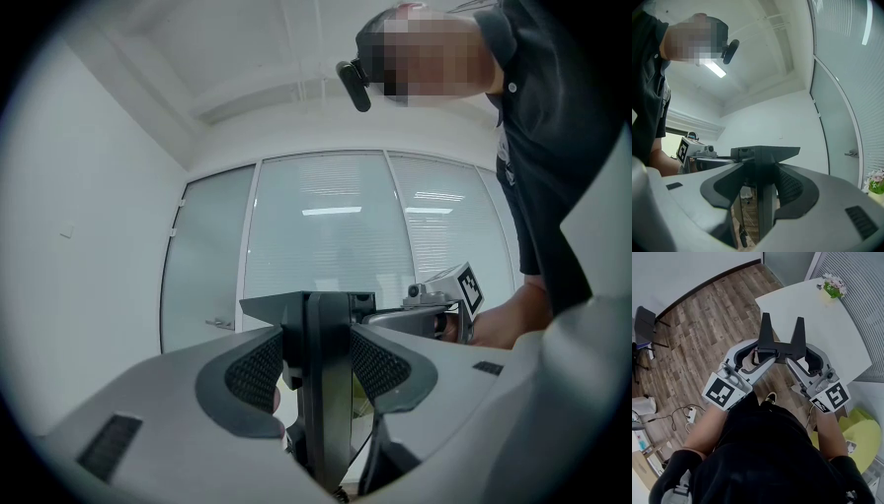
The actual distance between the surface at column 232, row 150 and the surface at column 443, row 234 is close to 2041 mm.
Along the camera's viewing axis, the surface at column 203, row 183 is 1236 mm out.
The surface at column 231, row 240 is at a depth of 1013 mm.
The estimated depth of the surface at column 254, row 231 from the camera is 995 mm.
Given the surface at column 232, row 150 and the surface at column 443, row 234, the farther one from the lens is the surface at column 232, row 150.
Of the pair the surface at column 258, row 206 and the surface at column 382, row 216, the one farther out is the surface at column 258, row 206.
